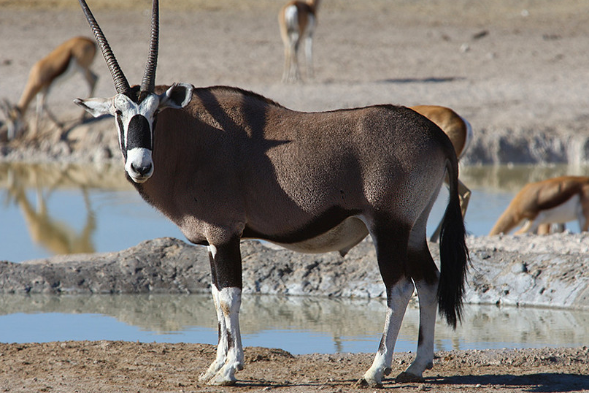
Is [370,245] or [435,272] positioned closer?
[435,272]

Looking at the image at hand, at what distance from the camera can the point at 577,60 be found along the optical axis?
45490 mm

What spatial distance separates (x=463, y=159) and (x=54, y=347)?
21079 millimetres

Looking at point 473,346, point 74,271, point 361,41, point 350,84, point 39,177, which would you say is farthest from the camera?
point 361,41

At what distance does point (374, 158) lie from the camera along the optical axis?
10.9 metres

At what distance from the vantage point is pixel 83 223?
2652 centimetres

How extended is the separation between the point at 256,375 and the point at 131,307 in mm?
4708

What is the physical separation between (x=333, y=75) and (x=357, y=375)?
108 feet

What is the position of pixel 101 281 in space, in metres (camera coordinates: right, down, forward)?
(-1.67, 0.74, 17.03)

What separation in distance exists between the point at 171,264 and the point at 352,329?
2914 millimetres

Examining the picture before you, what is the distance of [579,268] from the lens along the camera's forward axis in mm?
16364

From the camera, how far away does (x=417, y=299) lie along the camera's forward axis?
675 inches

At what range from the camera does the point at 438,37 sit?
50016mm

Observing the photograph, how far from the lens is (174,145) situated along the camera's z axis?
37.2 ft

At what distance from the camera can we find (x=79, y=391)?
11.1 metres

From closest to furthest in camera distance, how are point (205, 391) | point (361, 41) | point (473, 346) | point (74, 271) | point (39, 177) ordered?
point (205, 391), point (473, 346), point (74, 271), point (39, 177), point (361, 41)

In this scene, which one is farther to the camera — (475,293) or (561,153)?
(561,153)

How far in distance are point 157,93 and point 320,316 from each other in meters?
5.06

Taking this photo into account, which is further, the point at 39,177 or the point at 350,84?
the point at 350,84

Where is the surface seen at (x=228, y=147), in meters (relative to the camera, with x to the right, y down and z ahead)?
(-0.38, -0.28, 11.28)

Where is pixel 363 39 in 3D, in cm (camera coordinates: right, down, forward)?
(175, -400, 5029)

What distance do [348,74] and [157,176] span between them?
3320 cm

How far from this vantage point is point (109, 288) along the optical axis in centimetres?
1695
